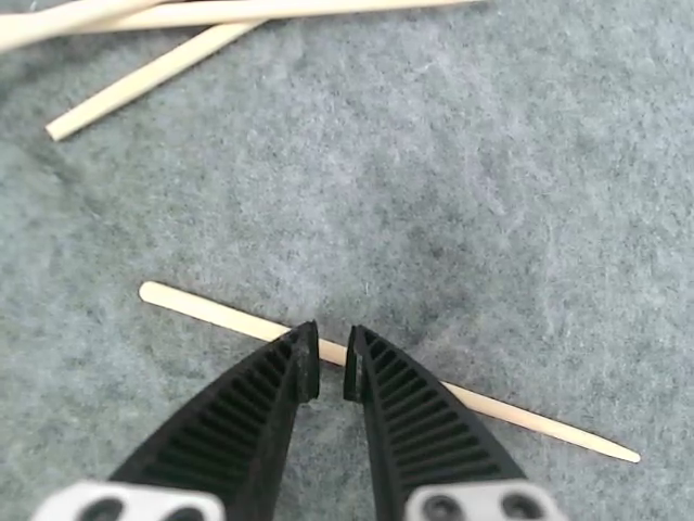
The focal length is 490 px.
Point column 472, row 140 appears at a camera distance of 18.3 centimeters.
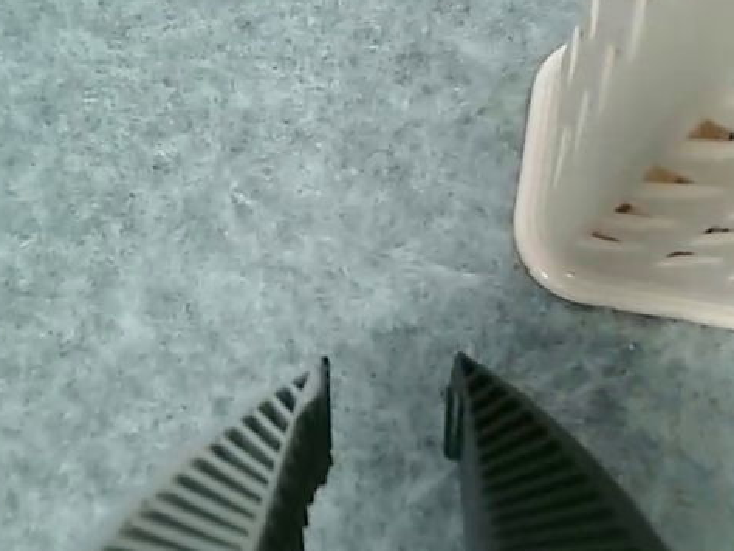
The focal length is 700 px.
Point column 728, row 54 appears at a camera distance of 7.1 centimeters.
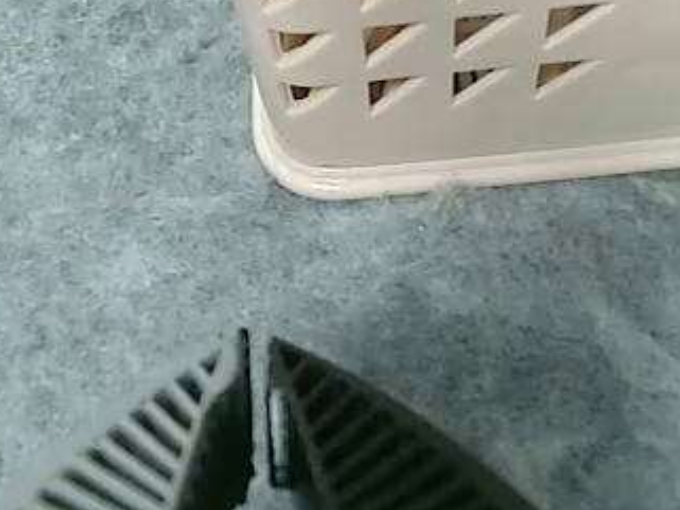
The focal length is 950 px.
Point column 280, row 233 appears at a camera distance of 18.7 centimeters.
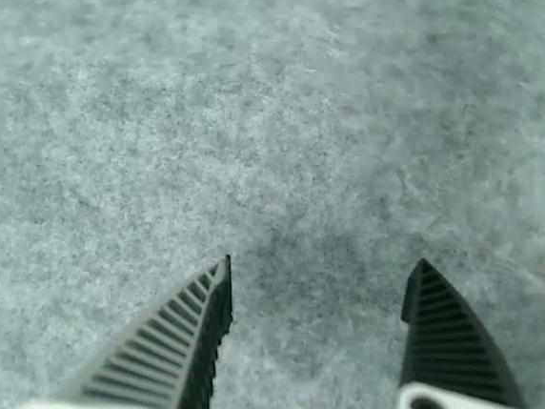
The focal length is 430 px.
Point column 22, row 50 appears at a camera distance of 15.0 centimeters.
